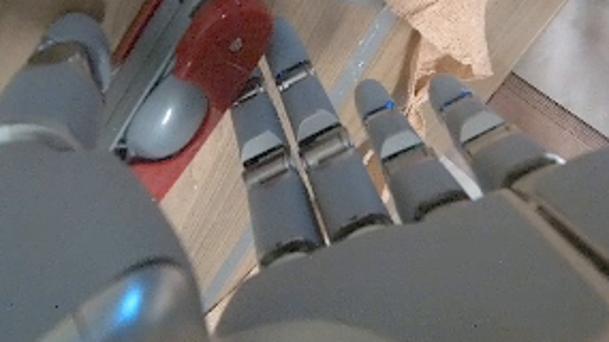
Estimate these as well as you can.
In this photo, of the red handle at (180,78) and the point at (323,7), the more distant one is the point at (323,7).
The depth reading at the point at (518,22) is 383 millimetres.
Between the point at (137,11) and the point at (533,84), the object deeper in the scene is the point at (533,84).
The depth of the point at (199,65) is 140 millimetres.
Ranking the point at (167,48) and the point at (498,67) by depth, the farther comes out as the point at (498,67).
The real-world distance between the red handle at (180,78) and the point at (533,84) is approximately 407 millimetres.
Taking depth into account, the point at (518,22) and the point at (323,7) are 247 millimetres apart.
